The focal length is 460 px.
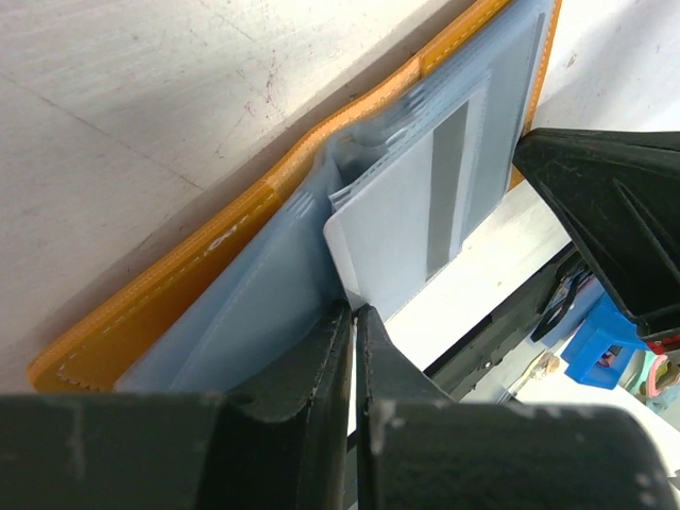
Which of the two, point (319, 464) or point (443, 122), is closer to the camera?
point (319, 464)

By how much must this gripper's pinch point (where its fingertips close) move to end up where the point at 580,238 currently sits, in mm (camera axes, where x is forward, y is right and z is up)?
(21, 88, 25)

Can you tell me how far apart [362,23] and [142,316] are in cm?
7.5

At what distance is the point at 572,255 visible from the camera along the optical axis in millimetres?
406

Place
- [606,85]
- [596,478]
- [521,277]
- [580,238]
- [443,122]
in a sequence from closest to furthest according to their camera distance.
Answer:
1. [596,478]
2. [443,122]
3. [580,238]
4. [606,85]
5. [521,277]

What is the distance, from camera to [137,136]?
0.262ft

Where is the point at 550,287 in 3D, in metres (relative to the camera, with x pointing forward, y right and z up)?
(0.423, 0.201, -0.031)

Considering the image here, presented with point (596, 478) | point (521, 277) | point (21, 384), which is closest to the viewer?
point (596, 478)

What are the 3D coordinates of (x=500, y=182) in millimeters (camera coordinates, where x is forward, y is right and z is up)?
(176, 63, 28)

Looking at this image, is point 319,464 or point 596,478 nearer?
point 596,478

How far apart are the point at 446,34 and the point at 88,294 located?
9.9 centimetres

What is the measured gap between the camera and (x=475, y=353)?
379 mm

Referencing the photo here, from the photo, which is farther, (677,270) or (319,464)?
(677,270)

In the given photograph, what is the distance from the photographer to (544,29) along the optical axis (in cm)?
12.7

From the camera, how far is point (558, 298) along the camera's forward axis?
45.5 cm

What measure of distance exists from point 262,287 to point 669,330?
14.9 centimetres

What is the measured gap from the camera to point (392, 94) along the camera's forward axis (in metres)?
0.107

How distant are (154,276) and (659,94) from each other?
12.76 inches

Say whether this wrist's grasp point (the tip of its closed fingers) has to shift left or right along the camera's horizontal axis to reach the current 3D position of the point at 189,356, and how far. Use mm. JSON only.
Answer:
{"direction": "left", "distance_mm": 35}

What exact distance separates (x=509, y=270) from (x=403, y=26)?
222 mm

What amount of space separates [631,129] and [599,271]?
0.172 metres

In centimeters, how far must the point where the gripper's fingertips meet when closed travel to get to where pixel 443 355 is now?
19.9

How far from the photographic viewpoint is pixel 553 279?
0.412 meters

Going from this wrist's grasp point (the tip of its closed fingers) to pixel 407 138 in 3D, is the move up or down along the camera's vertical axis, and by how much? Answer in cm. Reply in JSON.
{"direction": "up", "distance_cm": 4.6}

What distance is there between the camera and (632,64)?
218mm

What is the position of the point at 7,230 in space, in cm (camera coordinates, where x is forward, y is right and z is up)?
(7.5, -5.2, 0.4)

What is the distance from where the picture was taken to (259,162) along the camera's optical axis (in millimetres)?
101
